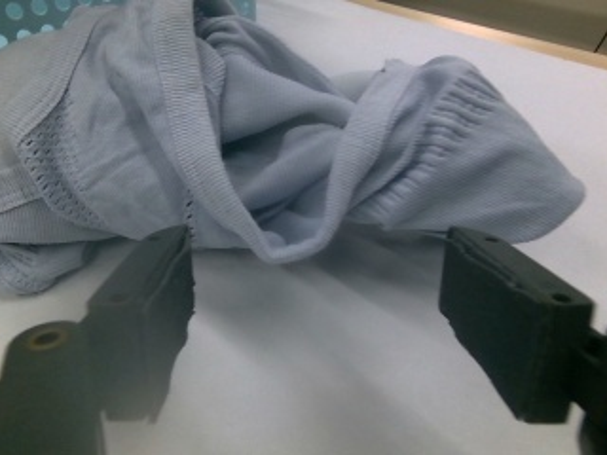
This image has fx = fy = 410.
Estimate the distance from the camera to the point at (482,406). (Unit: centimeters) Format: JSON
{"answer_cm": 13.0}
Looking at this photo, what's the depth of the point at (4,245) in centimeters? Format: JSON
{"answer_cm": 14.6}
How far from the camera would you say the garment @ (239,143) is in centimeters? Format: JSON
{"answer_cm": 15.4}
